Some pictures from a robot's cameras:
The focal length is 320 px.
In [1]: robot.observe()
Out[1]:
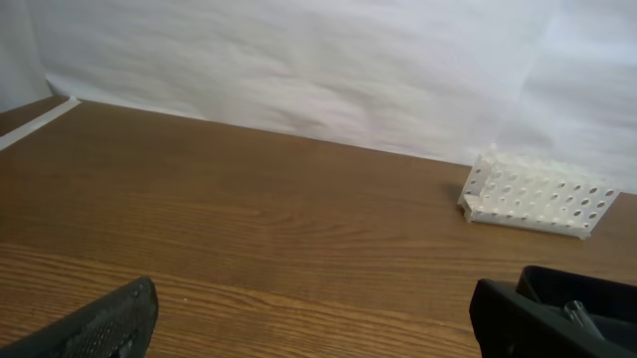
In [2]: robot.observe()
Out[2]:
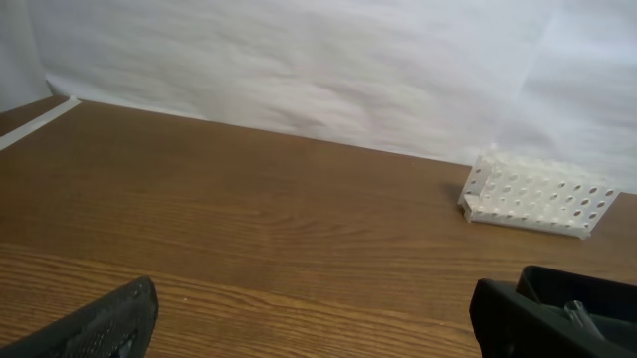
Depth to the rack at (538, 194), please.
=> 44.2 cm
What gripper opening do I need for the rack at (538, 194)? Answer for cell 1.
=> 10.2 cm
